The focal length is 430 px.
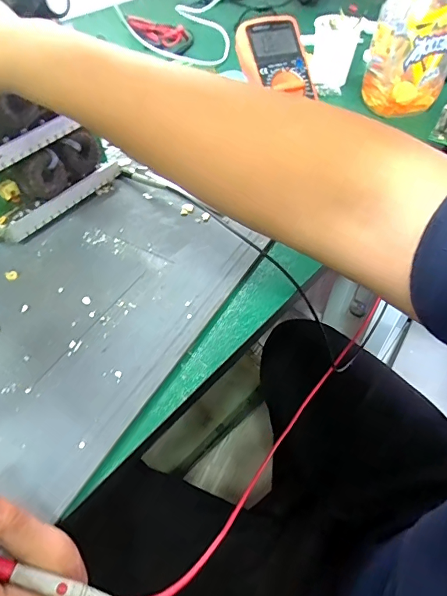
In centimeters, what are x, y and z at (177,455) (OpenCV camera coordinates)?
(-11.8, 40.6, 110.0)

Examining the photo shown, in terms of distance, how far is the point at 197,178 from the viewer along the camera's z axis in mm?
272

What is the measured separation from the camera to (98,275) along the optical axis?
41.1 cm

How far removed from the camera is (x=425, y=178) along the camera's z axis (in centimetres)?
23.4

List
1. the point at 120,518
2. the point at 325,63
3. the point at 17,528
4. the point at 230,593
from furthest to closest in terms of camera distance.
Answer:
the point at 325,63 → the point at 120,518 → the point at 230,593 → the point at 17,528

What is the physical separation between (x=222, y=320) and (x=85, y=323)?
0.12 m

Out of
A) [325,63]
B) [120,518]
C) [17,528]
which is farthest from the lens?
[325,63]

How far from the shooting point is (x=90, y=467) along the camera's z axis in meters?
0.29

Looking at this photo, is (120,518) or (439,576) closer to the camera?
(439,576)

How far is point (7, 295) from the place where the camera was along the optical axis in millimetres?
395

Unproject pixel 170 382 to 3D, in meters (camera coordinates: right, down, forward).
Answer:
(-0.042, 0.067, 0.339)

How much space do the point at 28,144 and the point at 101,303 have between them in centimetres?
16.9

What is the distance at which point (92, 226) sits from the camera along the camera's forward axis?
461 mm

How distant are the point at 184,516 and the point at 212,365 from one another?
25.9 cm

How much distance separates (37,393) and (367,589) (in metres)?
0.32

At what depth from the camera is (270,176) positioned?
0.25 meters

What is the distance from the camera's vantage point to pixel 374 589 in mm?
359

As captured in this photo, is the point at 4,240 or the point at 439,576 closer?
the point at 439,576

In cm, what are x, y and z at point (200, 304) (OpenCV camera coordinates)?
(-2.1, 0.6, 38.8)

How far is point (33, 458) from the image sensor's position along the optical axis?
29.5cm

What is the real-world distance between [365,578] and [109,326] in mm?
317

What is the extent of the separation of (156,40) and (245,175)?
2.353 feet

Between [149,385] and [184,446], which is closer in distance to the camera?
[149,385]
